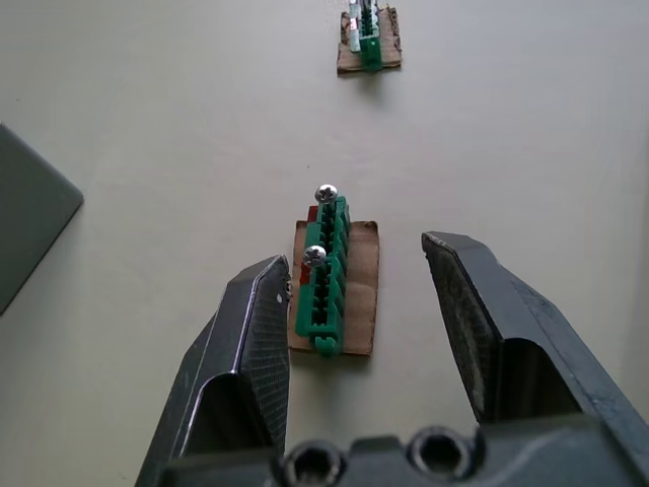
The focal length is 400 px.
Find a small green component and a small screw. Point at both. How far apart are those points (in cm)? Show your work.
Small green component: at (320, 304), depth ≈ 11.7 cm
Small screw: at (328, 193), depth ≈ 13.1 cm
Difference across the image ≈ 3.5 cm
Depth difference = 13.1 − 11.7 = 1.4 cm
Total distance = √(difference across the image² + depth difference²) = √(3.5² + 1.4²) = 3.8 cm
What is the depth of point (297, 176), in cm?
16.4
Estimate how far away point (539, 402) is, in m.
0.060
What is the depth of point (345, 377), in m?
0.121
